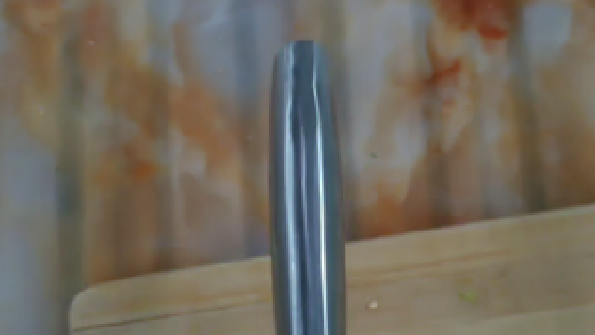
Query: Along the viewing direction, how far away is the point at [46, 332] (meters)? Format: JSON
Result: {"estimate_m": 0.368}
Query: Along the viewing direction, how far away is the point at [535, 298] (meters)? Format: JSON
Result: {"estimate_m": 0.337}
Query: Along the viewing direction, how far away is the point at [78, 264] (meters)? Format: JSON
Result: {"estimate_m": 0.373}
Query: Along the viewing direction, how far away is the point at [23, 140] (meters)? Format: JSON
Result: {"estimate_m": 0.387}
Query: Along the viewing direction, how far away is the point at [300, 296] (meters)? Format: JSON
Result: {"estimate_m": 0.153}
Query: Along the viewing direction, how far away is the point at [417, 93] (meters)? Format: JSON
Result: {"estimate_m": 0.376}
